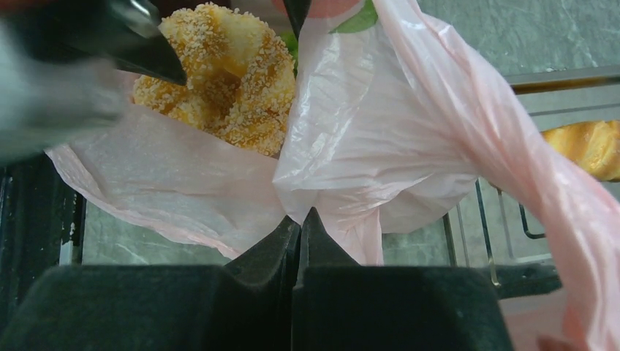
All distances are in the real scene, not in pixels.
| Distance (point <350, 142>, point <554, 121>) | 31.6cm. |
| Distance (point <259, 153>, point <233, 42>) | 7.7cm. |
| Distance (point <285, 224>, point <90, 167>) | 15.5cm. |
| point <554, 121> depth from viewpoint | 34.4cm. |
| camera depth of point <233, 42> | 21.3cm. |
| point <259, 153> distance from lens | 23.0cm. |
